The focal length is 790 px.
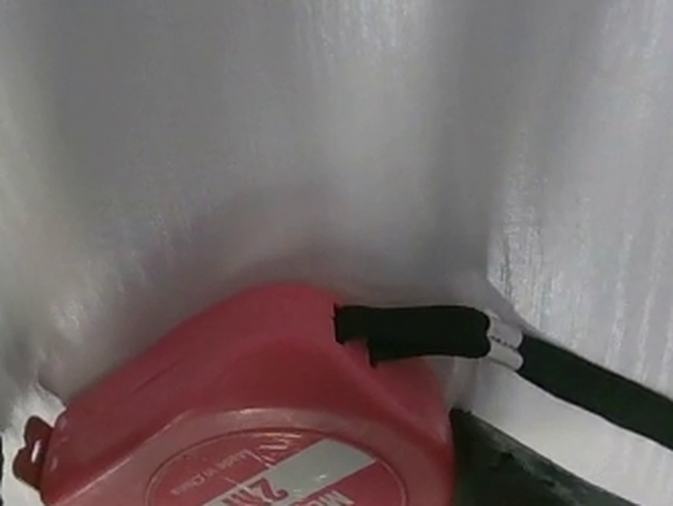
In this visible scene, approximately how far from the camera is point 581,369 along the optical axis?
0.458 ft

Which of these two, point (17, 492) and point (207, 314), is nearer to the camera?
point (207, 314)

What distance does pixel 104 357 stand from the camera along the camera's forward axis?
131 mm

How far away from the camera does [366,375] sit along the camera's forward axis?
0.114 metres

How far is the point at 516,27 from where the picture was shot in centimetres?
9.9

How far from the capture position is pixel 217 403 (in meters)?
0.109

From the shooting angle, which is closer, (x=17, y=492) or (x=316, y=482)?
(x=316, y=482)

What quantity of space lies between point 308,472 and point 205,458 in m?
0.016

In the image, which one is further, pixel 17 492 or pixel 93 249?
pixel 17 492

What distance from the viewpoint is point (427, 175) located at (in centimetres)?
11.2

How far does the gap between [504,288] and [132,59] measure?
6.6 cm

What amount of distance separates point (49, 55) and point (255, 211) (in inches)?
1.37

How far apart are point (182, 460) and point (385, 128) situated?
0.181 ft

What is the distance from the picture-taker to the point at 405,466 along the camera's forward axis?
0.119 meters

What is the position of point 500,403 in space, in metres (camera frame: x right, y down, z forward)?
(0.029, 0.027, 0.145)

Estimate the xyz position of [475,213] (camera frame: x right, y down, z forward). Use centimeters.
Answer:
(2.0, -0.5, 11.7)

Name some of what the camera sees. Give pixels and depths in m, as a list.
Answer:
- red tape measure [241,462]: 0.115 m

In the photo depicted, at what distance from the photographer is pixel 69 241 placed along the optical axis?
0.115 meters
